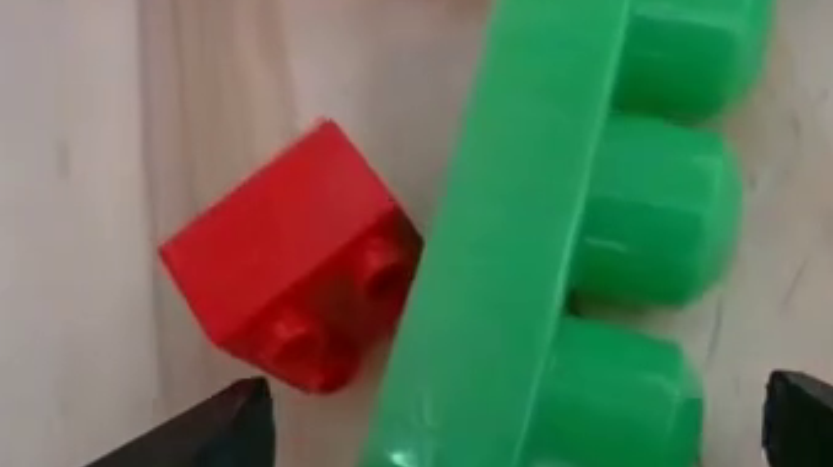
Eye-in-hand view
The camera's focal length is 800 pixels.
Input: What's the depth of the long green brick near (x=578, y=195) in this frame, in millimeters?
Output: Somewhere near 103 mm.
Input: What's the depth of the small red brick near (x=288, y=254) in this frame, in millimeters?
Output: Somewhere near 111 mm.
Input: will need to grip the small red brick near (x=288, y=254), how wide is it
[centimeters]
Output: Best guess: 3.1 cm.
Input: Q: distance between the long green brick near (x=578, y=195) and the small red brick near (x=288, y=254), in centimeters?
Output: About 4.0 cm, straight-line.
